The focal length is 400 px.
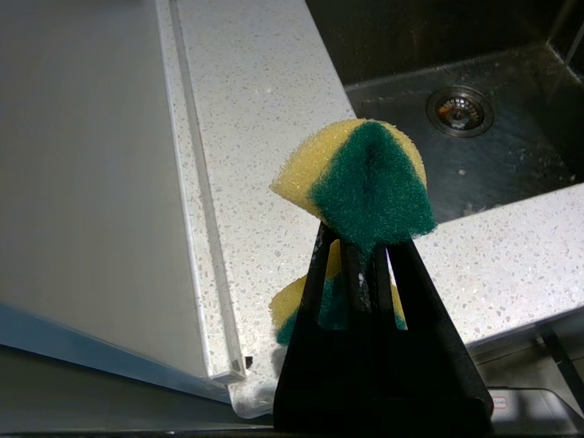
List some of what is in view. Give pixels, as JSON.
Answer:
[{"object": "sponge", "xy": [361, 176]}]

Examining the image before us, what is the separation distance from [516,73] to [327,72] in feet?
1.50

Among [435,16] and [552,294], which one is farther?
[435,16]

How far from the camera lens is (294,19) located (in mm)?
476

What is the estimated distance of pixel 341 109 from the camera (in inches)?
15.60

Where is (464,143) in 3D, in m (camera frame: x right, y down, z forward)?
(0.280, -0.123, 0.624)

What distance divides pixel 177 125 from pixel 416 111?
433mm

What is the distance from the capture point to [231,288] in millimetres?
317

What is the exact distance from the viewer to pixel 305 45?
1.478 ft

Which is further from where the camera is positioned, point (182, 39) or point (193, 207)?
point (182, 39)

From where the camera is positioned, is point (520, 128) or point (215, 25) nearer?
point (215, 25)

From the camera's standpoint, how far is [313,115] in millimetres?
397

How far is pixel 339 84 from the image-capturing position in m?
0.41

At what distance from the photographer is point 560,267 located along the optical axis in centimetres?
29.5

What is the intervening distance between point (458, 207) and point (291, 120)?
304 millimetres

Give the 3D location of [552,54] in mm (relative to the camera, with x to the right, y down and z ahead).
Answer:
(479, -304, 692)

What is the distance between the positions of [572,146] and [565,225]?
0.38 m

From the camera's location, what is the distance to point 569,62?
2.202ft
